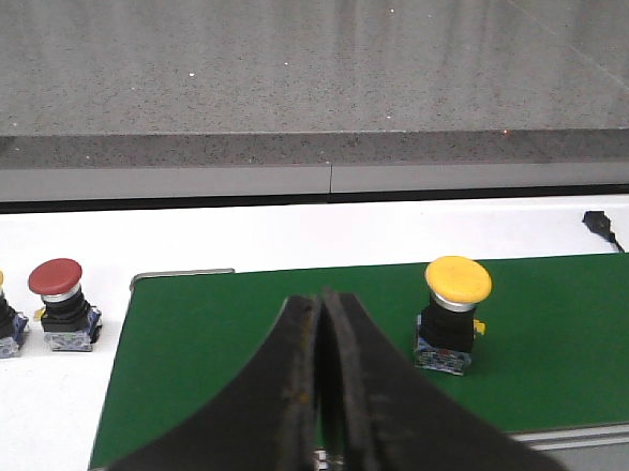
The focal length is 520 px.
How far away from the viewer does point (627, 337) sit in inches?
14.70

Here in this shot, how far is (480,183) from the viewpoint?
0.61 m

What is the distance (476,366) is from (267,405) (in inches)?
12.19

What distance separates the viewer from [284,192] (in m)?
0.60

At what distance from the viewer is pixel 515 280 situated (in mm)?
415

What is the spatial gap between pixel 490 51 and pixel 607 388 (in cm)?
52.3

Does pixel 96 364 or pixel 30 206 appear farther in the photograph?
pixel 30 206

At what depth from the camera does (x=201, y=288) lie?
1.321ft

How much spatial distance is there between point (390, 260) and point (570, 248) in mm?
192

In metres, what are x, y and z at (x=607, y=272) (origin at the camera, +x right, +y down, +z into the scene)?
(0.233, 0.029, 0.422)

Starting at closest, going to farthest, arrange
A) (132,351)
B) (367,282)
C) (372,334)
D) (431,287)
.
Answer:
(372,334)
(431,287)
(132,351)
(367,282)

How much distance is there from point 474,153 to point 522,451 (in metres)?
0.54

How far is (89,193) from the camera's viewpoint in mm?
582

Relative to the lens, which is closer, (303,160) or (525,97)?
(303,160)

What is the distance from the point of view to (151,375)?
0.34 metres

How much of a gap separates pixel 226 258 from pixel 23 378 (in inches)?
7.74

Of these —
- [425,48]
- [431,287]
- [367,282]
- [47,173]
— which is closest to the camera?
[431,287]

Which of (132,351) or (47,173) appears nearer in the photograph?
(132,351)

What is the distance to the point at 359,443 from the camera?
0.228 feet

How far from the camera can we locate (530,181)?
614 millimetres

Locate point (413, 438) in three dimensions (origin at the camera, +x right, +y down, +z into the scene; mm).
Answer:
(12, 24, 65)

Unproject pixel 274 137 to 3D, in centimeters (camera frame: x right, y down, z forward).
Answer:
(-4.1, -10.2, 54.1)

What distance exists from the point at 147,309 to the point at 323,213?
255 mm
